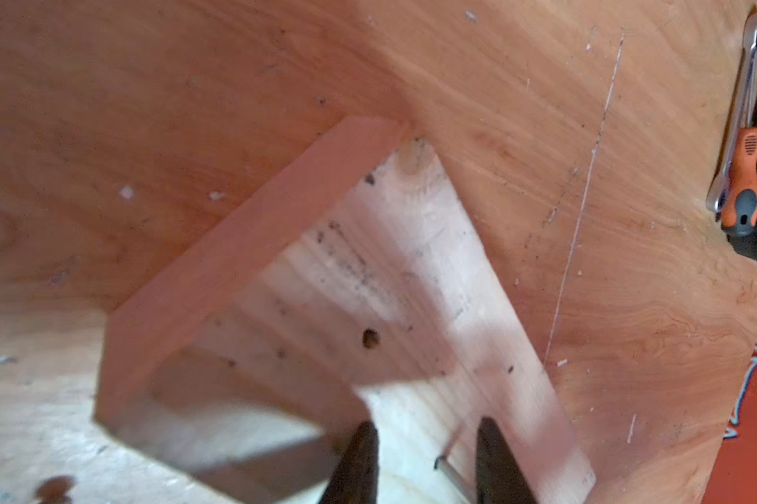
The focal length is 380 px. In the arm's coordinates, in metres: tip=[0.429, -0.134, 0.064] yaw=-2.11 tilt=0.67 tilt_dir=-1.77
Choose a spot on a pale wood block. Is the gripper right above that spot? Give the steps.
Pale wood block: pixel (404, 276)
Where the gripper would land: (404, 416)
Offset right in the image: about 0.000 m
Offset up in the image: about 0.039 m
Image right, in the arm's axes = (cos(yaw), sin(yaw)) = (cos(-2.11), sin(-2.11)) = (-0.513, -0.858)
Image up, in the arm's axes = (-sin(yaw), cos(yaw)) = (0.858, -0.513)
Move = offset right * image right + offset up * image up = 0.000 * (-0.513, -0.858) + 0.039 * (0.858, -0.513) = (0.033, -0.020) m
Target = tip + move = (0.429, -0.134) + (0.033, -0.020) = (0.462, -0.154) m
Length of the move = sqrt(0.033^2 + (-0.020)^2) = 0.039 m
Lined up (within 0.02 m)? 0.039 >= 0.02, so no
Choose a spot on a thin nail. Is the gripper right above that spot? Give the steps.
Thin nail: pixel (454, 477)
Where the gripper would land: (404, 416)
Offset right in the image: about 0.018 m
Offset up in the image: about -0.031 m
Image right, in the arm's axes = (cos(yaw), sin(yaw)) = (cos(-2.11), sin(-2.11)) = (-0.513, -0.858)
Image up, in the arm's axes = (-sin(yaw), cos(yaw)) = (0.858, -0.513)
Move = offset right * image right + offset up * image up = 0.018 * (-0.513, -0.858) + (-0.031) * (0.858, -0.513) = (-0.036, 0.000) m
Target = tip + move = (0.429, -0.134) + (-0.036, 0.000) = (0.393, -0.134) m
Length of the move = sqrt((-0.036)^2 + 0.000^2) = 0.036 m
Lined up (within 0.02 m)? 0.036 >= 0.02, so no
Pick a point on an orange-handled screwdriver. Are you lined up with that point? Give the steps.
Orange-handled screwdriver: pixel (744, 176)
Where the gripper would land: (404, 416)
Offset right in the image: about 0.347 m
Offset up in the image: about 0.026 m
Image right, in the arm's axes = (cos(yaw), sin(yaw)) = (cos(-2.11), sin(-2.11)) = (-0.513, -0.858)
Image up, in the arm's axes = (-sin(yaw), cos(yaw)) = (0.858, -0.513)
Move = offset right * image right + offset up * image up = 0.347 * (-0.513, -0.858) + 0.026 * (0.858, -0.513) = (-0.156, -0.311) m
Target = tip + move = (0.429, -0.134) + (-0.156, -0.311) = (0.273, -0.445) m
Length of the move = sqrt((-0.156)^2 + (-0.311)^2) = 0.348 m
Lined up (within 0.02 m)? 0.348 >= 0.02, so no
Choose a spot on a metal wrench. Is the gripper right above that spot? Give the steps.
Metal wrench: pixel (740, 98)
Where the gripper would land: (404, 416)
Offset right in the image: about 0.339 m
Offset up in the image: about 0.083 m
Image right, in the arm's axes = (cos(yaw), sin(yaw)) = (cos(-2.11), sin(-2.11)) = (-0.513, -0.858)
Image up, in the arm's axes = (-sin(yaw), cos(yaw)) = (0.858, -0.513)
Move = offset right * image right + offset up * image up = 0.339 * (-0.513, -0.858) + 0.083 * (0.858, -0.513) = (-0.103, -0.333) m
Target = tip + move = (0.429, -0.134) + (-0.103, -0.333) = (0.326, -0.467) m
Length of the move = sqrt((-0.103)^2 + (-0.333)^2) = 0.349 m
Lined up (within 0.02 m)? 0.349 >= 0.02, so no
